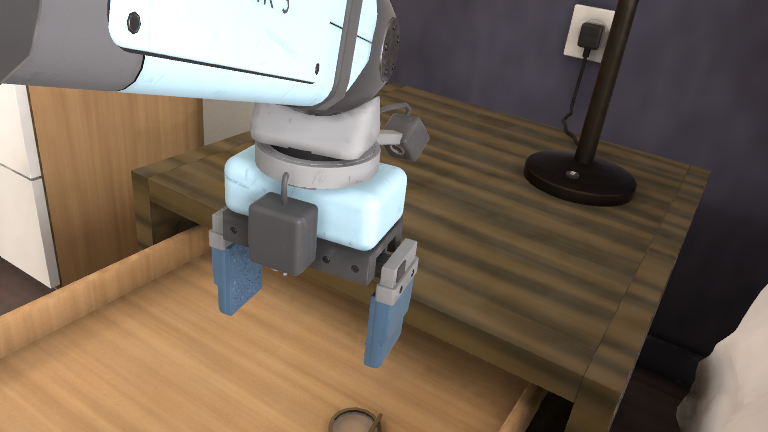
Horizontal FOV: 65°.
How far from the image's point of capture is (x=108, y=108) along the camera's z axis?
3.396 feet

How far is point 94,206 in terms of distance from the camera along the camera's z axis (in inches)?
42.42

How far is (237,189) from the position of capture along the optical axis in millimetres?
341

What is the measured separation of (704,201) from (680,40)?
0.27m

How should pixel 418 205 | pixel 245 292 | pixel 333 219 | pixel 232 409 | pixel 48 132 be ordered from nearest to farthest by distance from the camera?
1. pixel 333 219
2. pixel 245 292
3. pixel 232 409
4. pixel 418 205
5. pixel 48 132

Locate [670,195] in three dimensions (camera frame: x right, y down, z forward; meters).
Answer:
(0.365, -0.026, 0.773)

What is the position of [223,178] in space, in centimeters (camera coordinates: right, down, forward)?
(-18.0, -4.2, 67.9)

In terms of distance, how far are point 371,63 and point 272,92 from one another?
0.10 m

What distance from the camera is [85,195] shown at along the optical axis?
105.4 cm

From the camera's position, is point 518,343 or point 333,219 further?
point 518,343

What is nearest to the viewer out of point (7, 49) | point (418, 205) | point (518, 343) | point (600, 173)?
point (7, 49)

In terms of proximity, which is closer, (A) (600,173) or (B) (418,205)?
(B) (418,205)

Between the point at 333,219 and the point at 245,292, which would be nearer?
the point at 333,219

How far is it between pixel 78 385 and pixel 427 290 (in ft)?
1.01

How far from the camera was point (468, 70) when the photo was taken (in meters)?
1.16

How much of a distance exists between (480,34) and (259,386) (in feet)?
2.67

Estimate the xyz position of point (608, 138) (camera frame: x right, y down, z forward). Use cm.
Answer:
(39.3, -13.6, 106.1)

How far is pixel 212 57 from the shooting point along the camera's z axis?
150 mm

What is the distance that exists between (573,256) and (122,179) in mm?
843

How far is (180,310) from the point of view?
2.027 ft

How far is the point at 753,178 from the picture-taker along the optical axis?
3.156ft

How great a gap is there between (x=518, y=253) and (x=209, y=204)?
0.32 metres

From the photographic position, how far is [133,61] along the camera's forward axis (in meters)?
0.12
